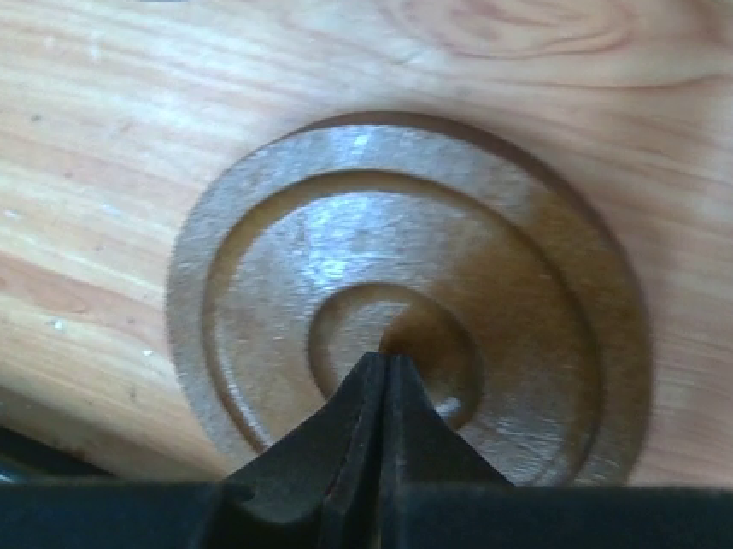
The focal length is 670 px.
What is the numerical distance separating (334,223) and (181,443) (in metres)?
0.10

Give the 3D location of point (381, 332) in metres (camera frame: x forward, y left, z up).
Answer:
(0.142, -0.004, -0.012)

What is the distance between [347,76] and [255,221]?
36 millimetres

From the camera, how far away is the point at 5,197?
0.18 metres

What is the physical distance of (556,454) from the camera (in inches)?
5.42

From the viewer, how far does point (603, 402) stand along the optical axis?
0.425 ft

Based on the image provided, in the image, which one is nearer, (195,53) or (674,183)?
(674,183)

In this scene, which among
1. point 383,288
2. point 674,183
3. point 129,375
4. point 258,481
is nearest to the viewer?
point 258,481

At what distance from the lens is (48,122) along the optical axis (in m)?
0.16

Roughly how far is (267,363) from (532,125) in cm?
8.0

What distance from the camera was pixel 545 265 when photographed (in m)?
0.12

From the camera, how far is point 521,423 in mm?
138

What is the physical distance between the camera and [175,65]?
0.14m

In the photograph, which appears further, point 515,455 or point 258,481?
point 515,455

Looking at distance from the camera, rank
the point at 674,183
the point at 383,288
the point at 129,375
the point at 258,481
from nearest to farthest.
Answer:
the point at 258,481 < the point at 674,183 < the point at 383,288 < the point at 129,375

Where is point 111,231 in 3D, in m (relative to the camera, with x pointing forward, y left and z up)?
(0.171, 0.063, 0.011)

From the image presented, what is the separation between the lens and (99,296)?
0.597 feet

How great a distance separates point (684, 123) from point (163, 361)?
0.460 feet

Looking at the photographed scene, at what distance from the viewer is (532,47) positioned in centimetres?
11.7

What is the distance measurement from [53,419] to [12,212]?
0.07 meters

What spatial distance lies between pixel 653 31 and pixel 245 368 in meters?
0.11

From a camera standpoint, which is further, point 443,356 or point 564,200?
point 443,356

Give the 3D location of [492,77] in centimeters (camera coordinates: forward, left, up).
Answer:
(12.2, -2.3, 3.6)
